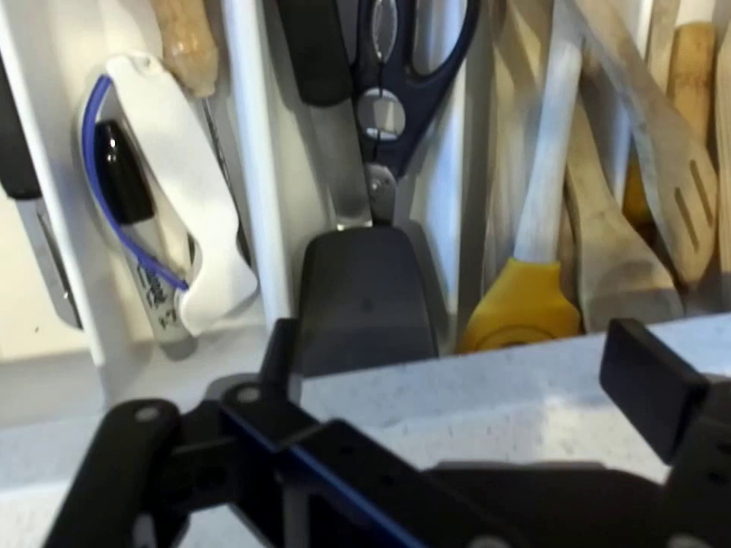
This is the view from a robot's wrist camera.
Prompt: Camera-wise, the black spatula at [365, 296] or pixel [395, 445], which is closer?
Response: pixel [395, 445]

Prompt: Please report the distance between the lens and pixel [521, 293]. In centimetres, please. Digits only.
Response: 29.3

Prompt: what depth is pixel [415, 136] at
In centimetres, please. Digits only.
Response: 28.3

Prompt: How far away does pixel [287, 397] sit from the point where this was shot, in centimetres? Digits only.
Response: 11.6

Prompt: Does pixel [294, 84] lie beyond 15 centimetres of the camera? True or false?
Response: true

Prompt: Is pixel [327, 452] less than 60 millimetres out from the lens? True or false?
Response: false

